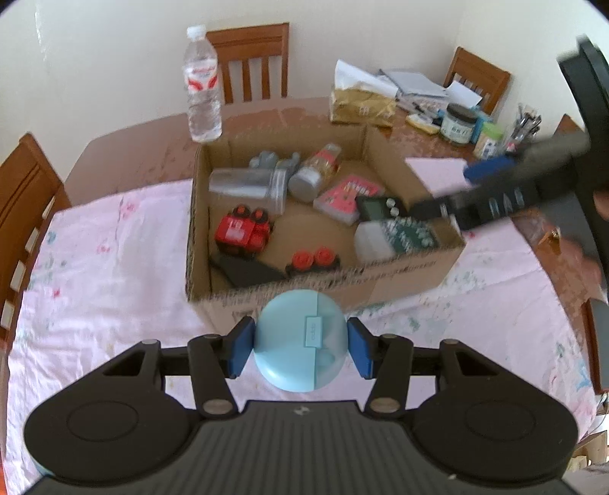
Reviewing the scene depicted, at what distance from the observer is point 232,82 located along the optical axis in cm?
102.6

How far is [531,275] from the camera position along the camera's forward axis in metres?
0.31

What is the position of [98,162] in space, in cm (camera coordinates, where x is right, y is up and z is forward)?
(-41.8, 19.4, 45.3)

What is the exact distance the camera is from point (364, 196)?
326 mm

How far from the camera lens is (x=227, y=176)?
31.0cm

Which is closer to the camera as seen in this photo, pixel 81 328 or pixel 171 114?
pixel 81 328

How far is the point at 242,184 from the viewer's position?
12.19 inches

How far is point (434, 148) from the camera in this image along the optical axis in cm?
49.4

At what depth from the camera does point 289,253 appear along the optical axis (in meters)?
0.30

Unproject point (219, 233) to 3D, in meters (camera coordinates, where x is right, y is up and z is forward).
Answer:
(-0.082, 0.023, 0.275)

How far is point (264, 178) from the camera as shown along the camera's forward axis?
0.31 m

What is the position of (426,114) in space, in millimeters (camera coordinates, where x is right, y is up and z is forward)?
(296, 335, 565)

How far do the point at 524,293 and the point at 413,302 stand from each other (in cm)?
17.9

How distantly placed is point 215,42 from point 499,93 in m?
1.24

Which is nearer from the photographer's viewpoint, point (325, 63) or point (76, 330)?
point (76, 330)

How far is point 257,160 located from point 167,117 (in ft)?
1.28

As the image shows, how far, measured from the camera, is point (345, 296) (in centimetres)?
24.3

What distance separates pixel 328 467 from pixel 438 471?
0.02m

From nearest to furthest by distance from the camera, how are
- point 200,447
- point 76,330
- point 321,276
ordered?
1. point 200,447
2. point 321,276
3. point 76,330

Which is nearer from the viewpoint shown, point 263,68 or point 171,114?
point 263,68

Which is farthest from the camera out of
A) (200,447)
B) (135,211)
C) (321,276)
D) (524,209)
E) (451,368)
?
(135,211)

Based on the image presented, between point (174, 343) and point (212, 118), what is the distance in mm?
392

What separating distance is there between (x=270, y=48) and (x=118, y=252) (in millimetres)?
1062
